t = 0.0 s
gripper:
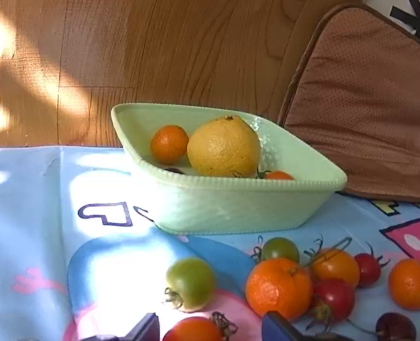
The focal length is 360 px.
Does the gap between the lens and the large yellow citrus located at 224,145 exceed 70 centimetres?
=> No.
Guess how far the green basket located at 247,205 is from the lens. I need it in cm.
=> 24.4 centimetres.
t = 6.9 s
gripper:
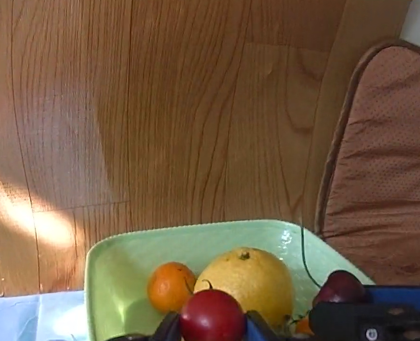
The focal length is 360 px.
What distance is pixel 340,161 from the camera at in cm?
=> 35.5 centimetres.
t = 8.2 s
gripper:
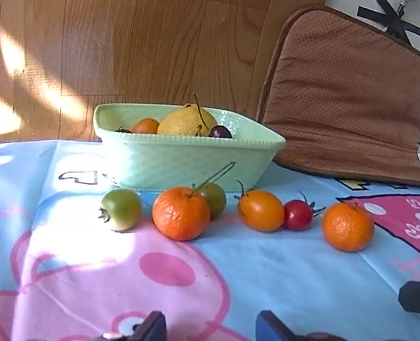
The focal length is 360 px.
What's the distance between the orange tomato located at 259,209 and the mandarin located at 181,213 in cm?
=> 6.2 centimetres.
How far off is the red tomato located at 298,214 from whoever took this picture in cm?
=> 27.2 centimetres.
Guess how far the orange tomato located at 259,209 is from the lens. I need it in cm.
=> 26.1 centimetres.
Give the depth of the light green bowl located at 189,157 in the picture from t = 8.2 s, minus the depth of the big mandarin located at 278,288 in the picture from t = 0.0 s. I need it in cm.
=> 11.3 centimetres.
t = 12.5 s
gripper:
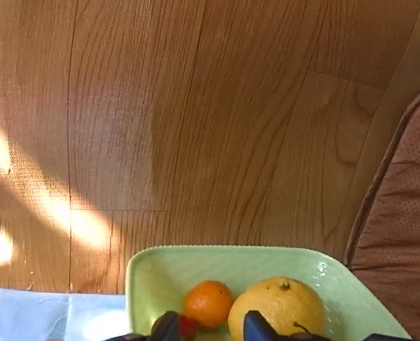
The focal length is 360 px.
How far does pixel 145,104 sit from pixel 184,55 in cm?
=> 4.8 centimetres.
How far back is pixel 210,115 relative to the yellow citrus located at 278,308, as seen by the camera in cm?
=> 8.1 centimetres.
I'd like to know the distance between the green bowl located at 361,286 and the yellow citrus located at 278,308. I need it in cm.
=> 8.5 centimetres.
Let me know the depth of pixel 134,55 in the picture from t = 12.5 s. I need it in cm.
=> 24.8 centimetres.
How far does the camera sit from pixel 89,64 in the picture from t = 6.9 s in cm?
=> 25.2 centimetres.
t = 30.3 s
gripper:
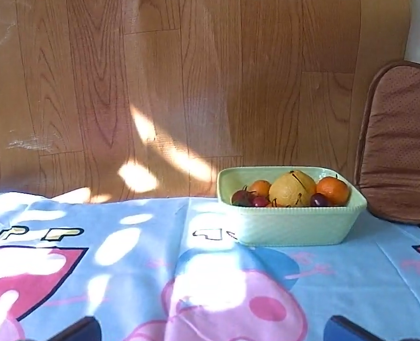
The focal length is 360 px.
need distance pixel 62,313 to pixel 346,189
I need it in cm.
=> 36.0 centimetres.
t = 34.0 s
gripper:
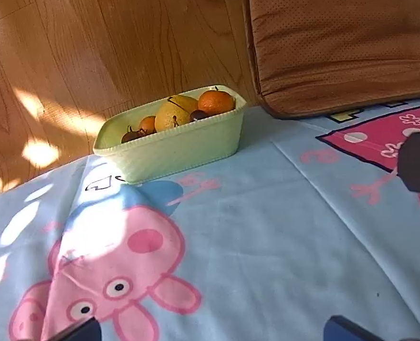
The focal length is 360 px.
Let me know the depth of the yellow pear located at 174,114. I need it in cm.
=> 43.3 centimetres.
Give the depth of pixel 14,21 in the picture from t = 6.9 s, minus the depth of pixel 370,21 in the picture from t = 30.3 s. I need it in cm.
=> -26.0 centimetres.
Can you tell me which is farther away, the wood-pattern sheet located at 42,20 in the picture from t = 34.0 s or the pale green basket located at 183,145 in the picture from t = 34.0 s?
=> The wood-pattern sheet.
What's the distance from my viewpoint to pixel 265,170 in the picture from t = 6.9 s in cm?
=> 34.9 centimetres.
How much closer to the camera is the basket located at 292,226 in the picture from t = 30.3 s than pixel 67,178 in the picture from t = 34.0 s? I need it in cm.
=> 8.2 centimetres.
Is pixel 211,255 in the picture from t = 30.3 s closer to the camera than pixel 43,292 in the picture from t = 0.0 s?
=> No.
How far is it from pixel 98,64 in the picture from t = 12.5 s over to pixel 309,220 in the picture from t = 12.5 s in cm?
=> 25.1 centimetres.
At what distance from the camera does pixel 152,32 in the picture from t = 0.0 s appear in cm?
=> 37.0 centimetres.
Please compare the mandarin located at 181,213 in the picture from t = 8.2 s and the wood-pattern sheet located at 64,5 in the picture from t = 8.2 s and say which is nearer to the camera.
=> The mandarin.
